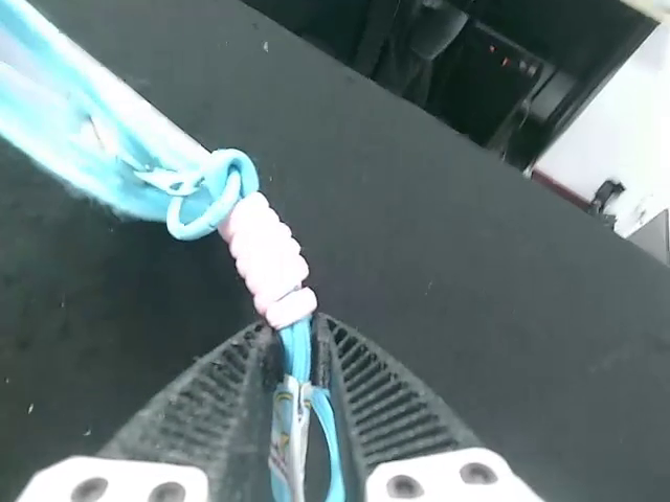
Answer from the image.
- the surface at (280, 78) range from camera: 15.4in
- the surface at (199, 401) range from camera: 3.9in
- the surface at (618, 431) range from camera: 11.7in
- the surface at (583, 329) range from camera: 13.2in
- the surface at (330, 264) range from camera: 11.9in
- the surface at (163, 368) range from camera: 9.3in
